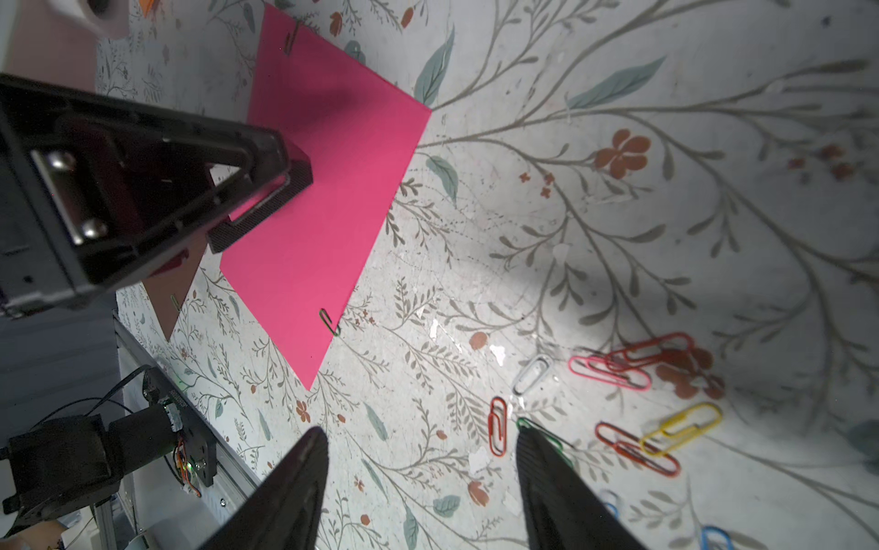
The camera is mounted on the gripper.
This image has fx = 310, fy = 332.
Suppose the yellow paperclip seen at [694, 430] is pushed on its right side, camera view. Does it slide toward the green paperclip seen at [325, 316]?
yes
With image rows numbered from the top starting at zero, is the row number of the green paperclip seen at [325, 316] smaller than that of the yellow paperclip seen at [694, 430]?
yes
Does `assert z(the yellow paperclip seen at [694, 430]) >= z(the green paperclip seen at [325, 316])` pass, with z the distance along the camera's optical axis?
no
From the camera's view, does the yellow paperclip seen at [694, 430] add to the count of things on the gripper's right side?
yes
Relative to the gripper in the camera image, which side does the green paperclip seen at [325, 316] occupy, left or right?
left
